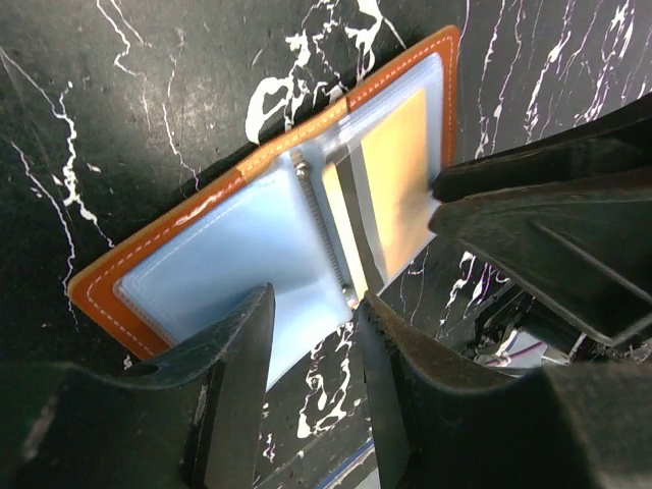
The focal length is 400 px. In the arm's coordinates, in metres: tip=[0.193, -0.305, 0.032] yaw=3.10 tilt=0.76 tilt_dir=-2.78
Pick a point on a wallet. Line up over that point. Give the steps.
Wallet: at (320, 216)
Where the gripper would land: (300, 287)
Offset right in the picture ≈ 0.011 m
Offset up in the picture ≈ 0.026 m
Picture right, in the arm's axes = (cos(yaw), sin(yaw)) = (cos(3.10), sin(3.10)) = (-0.999, 0.042)
Picture up, in the arm's axes = (-sin(yaw), cos(yaw)) = (-0.042, -0.999)
Move = offset right · picture right + offset up · picture up = 0.011 · (-0.999, 0.042) + 0.026 · (-0.042, -0.999) = (-0.012, -0.026) m
New position = tip + move = (0.193, -0.305) + (-0.012, -0.026) = (0.181, -0.331) m
Distance to move = √((-0.012)² + (-0.026)²) = 0.029 m
Lined up already (within 0.02 m)? 0.029 ≥ 0.02, so no
